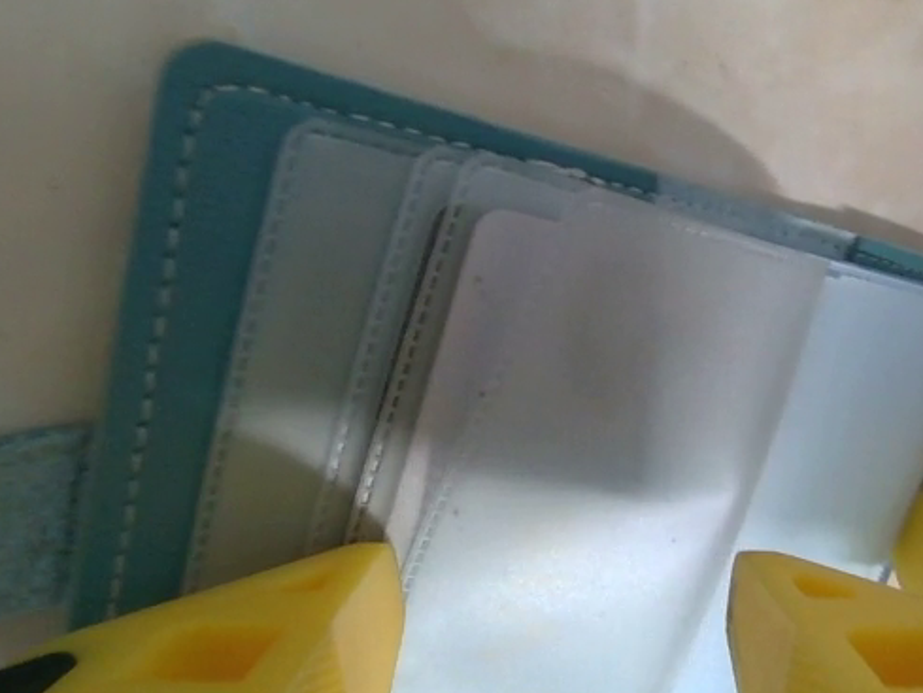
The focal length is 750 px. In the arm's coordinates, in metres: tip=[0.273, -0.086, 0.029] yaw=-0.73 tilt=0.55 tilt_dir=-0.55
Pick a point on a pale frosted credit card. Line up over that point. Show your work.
Pale frosted credit card: pixel (610, 422)
Where the gripper would land: (526, 538)
Offset right in the image ≈ 0.013 m
Offset up in the image ≈ 0.014 m
Image right, in the arm's axes = (cos(yaw), sin(yaw)) = (cos(-0.73), sin(-0.73)) = (0.745, -0.667)
Image up, in the arm's axes = (-sin(yaw), cos(yaw)) = (0.667, 0.745)
Move = offset right × image right + offset up × image up = 0.013 × (0.745, -0.667) + 0.014 × (0.667, 0.745) = (0.019, 0.002) m
Goal = tip + move = (0.273, -0.086) + (0.019, 0.002) = (0.292, -0.084) m
Length of the move = √(0.019² + 0.002²) = 0.019 m
Lined up before the move (within 0.02 m)? 0.019 < 0.02, so yes
